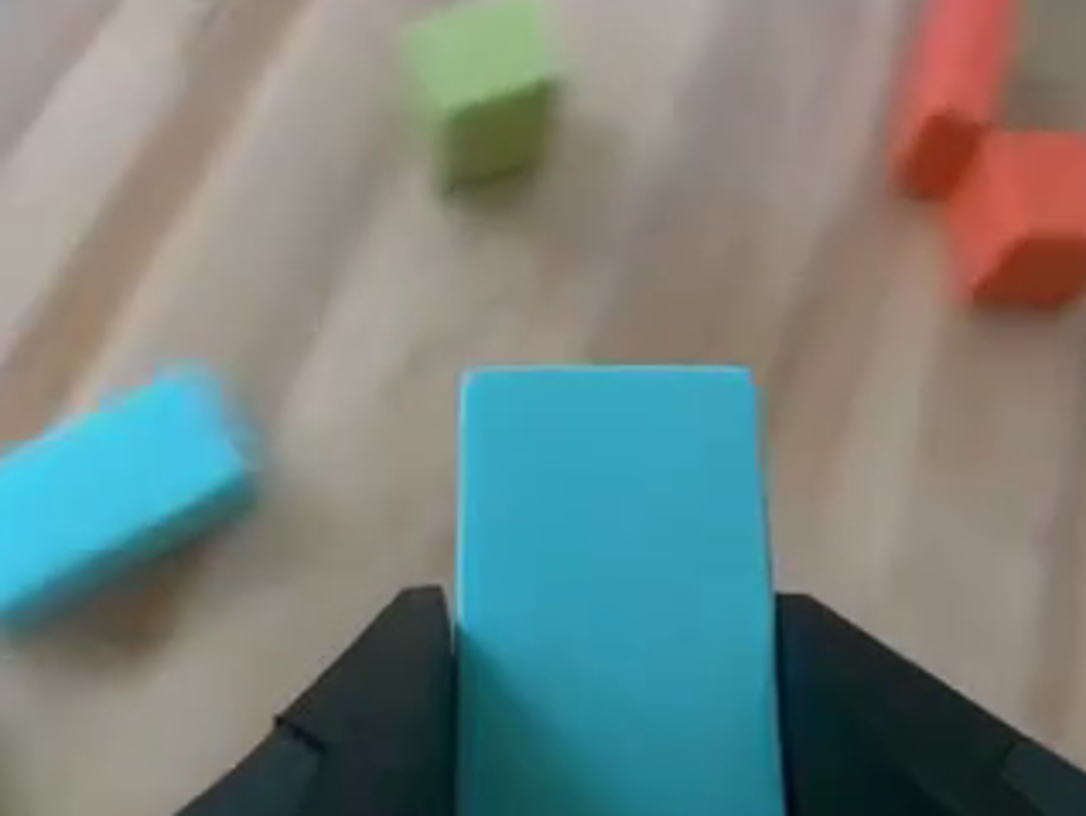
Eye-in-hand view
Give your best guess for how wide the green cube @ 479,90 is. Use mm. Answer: 32
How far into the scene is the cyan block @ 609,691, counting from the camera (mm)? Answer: 93
